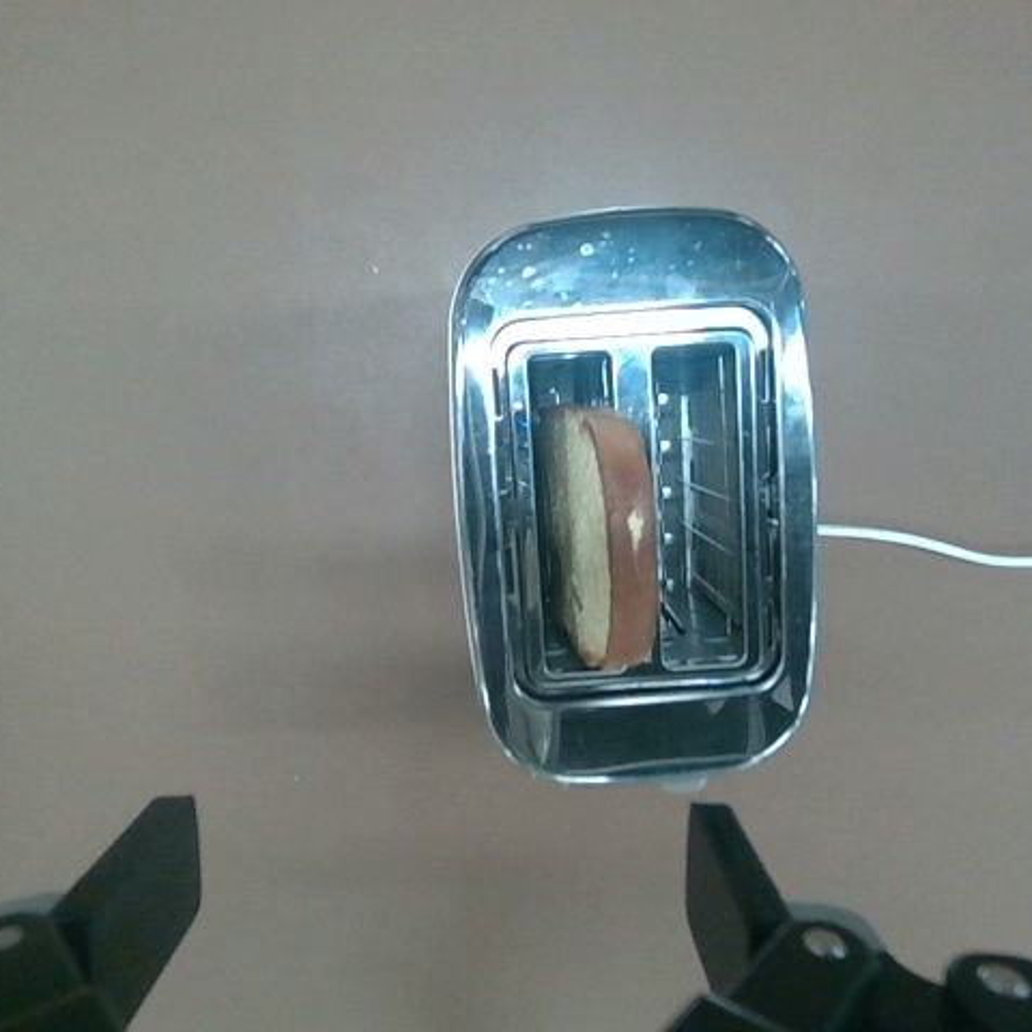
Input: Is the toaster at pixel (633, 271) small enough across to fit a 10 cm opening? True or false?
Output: false
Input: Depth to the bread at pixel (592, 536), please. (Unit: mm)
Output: 326 mm
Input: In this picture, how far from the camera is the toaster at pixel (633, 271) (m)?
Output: 0.340 m
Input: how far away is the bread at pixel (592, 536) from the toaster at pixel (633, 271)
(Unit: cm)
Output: 11.0 cm
